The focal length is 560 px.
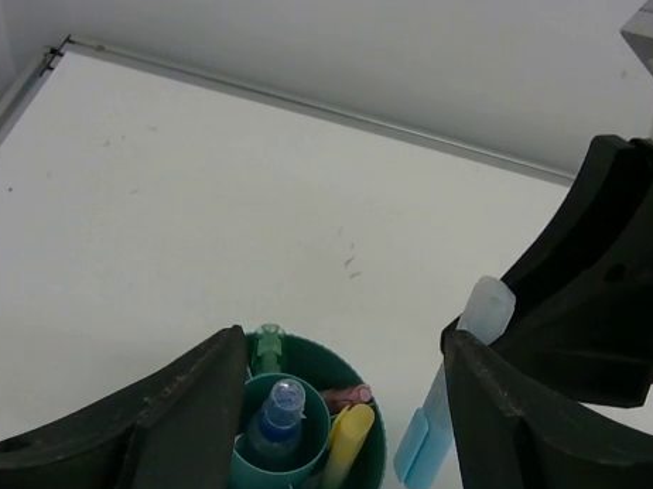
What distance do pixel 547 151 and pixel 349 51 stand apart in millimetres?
323

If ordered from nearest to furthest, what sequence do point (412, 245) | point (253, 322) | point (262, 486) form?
1. point (262, 486)
2. point (253, 322)
3. point (412, 245)

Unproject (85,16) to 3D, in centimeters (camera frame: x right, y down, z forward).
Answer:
(-29.4, -27.9, 71.2)

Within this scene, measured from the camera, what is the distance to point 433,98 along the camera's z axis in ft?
2.459

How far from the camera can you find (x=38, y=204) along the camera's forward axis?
1.732ft

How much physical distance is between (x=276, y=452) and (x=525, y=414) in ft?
0.844

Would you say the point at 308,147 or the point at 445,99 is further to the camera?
the point at 445,99

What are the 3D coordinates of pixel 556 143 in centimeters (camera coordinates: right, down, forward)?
(33.2, -14.6, 78.3)

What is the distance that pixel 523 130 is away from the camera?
0.774m

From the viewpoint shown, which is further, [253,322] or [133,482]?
[253,322]

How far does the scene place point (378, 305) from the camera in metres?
0.537

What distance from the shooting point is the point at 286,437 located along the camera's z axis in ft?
1.013

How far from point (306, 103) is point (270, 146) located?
0.117 meters

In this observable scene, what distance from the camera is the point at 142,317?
0.477 metres

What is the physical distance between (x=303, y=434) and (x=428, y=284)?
0.278 m

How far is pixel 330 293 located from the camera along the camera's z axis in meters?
0.535

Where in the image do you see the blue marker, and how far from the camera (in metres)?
[437,420], 0.245 metres

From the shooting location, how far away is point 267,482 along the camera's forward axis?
0.310 m
